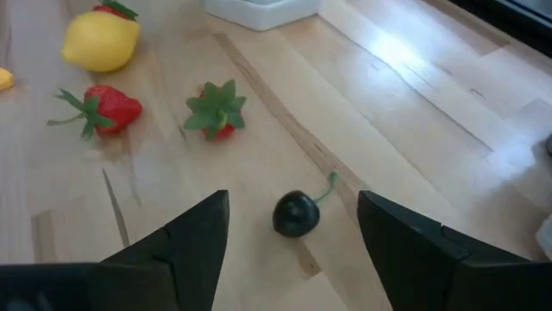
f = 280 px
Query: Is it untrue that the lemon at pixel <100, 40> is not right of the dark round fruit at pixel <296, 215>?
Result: no
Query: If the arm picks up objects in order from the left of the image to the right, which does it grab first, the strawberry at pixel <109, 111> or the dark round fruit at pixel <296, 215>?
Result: the strawberry
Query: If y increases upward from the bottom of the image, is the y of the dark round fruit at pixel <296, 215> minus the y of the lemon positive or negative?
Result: negative
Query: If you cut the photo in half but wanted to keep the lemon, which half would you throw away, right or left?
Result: right
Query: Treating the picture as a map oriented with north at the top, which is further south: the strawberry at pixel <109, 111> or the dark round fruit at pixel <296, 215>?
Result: the dark round fruit
